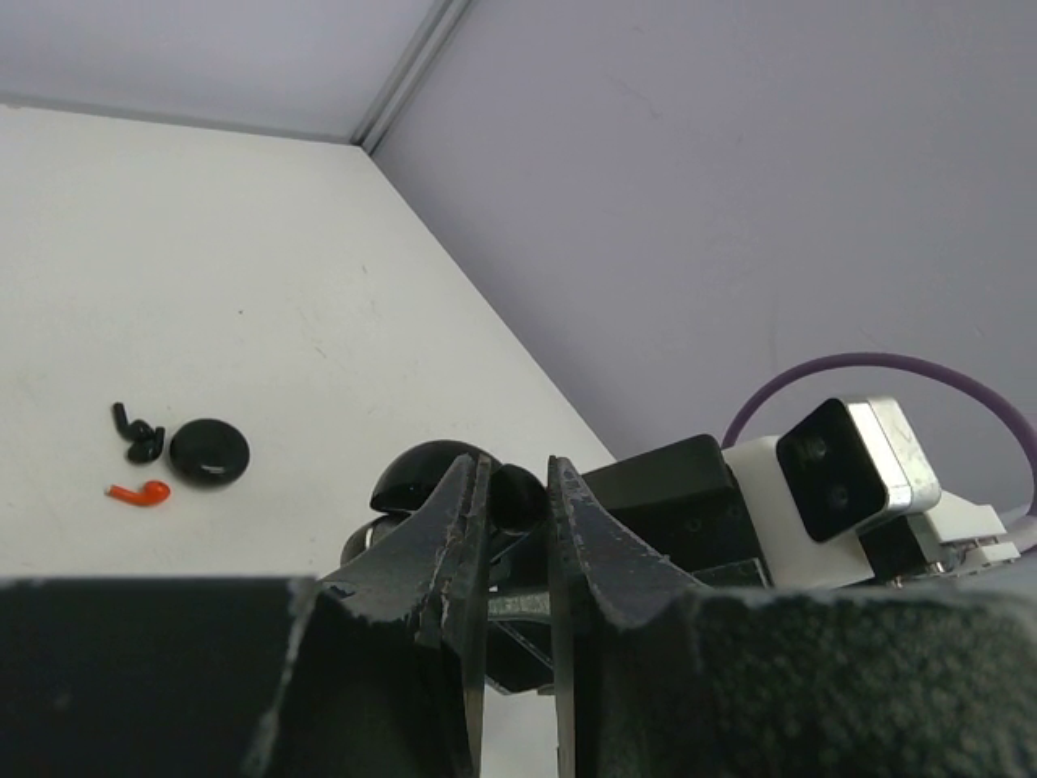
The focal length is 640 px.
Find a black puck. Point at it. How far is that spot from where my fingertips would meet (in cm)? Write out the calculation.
Where the fingertips would meet: at (519, 472), depth ≈ 14.9 cm
Black puck: at (206, 449), depth ≈ 41.1 cm
Forward = object depth - fingertip depth = 41.1 - 14.9 = 26.2 cm
Right of the fingertips ≈ -20.3 cm
Down from the fingertips ≈ 1.7 cm
Total distance = √(forward² + right² + down²) = √(26.2² + (-20.3)² + 1.7²) = 33.2 cm
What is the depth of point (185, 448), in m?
0.403
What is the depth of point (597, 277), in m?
0.775
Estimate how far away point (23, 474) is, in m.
0.349
